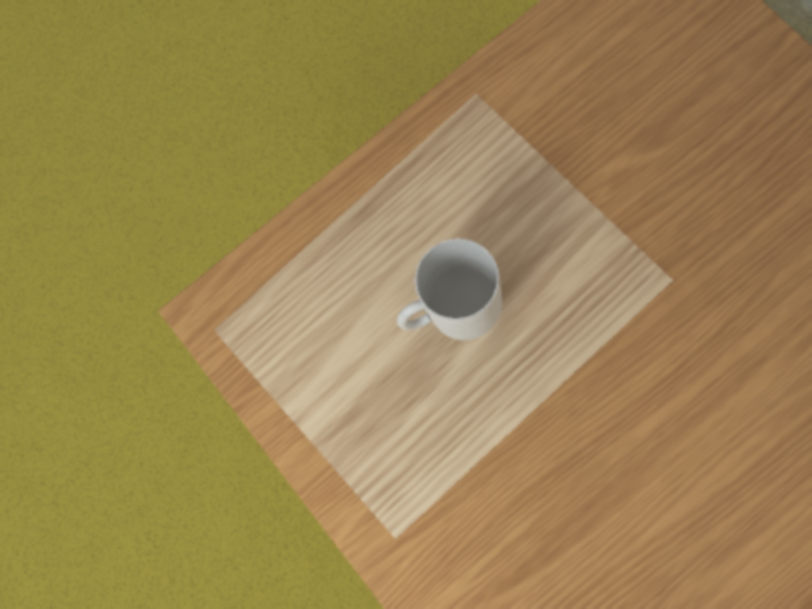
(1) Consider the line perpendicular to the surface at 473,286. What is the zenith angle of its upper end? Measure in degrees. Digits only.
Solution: 0
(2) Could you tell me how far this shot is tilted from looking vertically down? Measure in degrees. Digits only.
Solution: 16
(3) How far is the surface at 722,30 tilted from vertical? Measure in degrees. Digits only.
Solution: 90
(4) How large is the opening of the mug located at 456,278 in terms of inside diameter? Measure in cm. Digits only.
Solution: 7.6
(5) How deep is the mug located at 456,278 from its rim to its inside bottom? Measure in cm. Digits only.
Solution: 9.6
